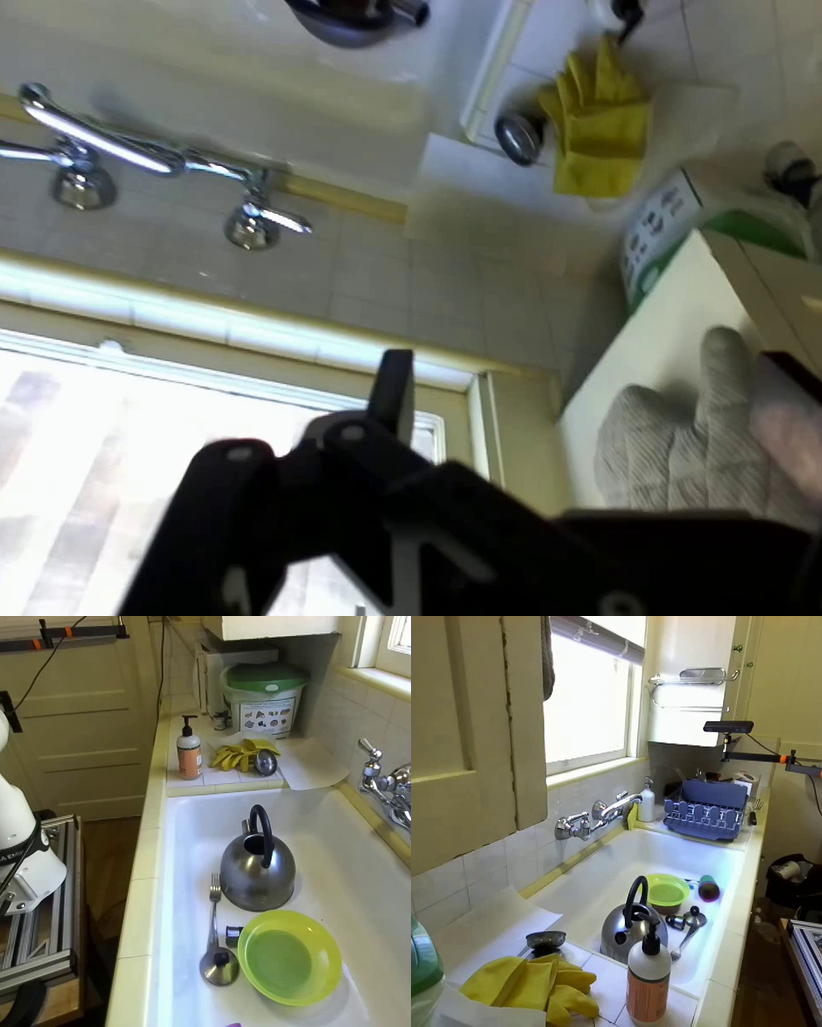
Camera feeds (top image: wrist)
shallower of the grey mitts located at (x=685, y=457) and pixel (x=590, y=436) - The grey mitts located at (x=685, y=457).
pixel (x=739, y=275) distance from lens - 547 mm.
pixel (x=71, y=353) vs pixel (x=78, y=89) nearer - Pixel (x=71, y=353).
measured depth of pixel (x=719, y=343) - 478 mm.
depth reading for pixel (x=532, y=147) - 854 mm.
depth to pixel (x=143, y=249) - 800 mm.
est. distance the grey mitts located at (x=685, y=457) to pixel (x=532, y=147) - 519 mm.
